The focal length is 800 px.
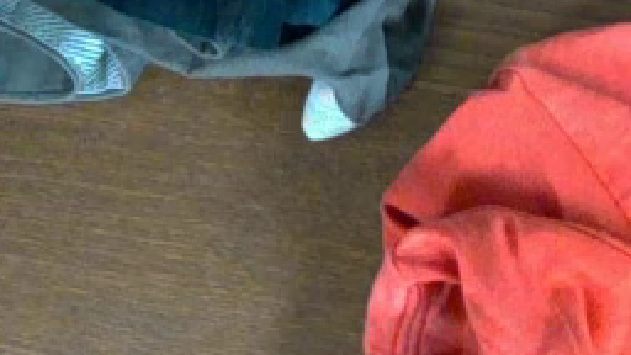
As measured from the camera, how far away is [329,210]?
27.3 centimetres

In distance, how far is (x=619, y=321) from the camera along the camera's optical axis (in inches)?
8.42

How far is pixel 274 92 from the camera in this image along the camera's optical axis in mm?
280

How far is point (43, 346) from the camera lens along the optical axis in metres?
0.28

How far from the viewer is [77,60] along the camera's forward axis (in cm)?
26.5

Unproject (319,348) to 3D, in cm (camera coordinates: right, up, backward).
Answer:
(0.2, -5.8, -26.9)

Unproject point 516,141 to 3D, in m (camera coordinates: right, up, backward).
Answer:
(0.057, 0.010, -0.224)

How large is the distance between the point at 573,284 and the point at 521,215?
23mm

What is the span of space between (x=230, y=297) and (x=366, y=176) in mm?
62

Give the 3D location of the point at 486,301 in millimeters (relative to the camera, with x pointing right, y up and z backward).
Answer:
(44, -32, -201)

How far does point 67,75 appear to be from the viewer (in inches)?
10.86

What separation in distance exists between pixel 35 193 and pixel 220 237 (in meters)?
0.07

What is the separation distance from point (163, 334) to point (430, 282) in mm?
105

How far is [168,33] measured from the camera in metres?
0.25

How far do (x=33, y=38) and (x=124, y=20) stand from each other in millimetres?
36

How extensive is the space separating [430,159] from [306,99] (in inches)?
2.24

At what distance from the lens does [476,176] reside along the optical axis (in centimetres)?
22.5

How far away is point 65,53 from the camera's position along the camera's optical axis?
0.864 feet
